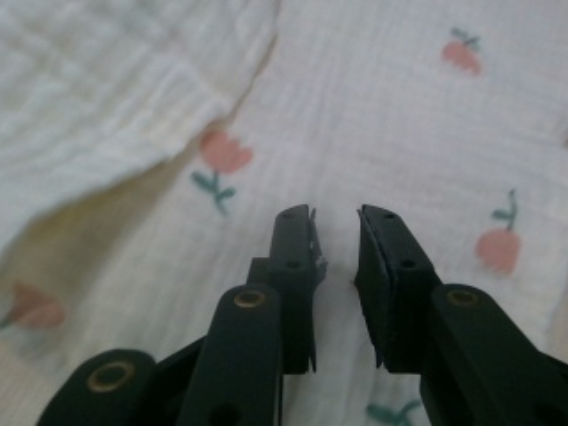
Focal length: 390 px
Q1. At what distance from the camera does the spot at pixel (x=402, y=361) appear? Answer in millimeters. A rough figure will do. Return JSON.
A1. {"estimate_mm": 76}

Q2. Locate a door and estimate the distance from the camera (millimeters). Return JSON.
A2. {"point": null, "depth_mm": null}

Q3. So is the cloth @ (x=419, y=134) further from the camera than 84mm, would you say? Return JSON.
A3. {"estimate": true}

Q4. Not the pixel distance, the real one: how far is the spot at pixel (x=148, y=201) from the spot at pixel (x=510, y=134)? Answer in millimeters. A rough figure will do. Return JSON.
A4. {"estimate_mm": 144}

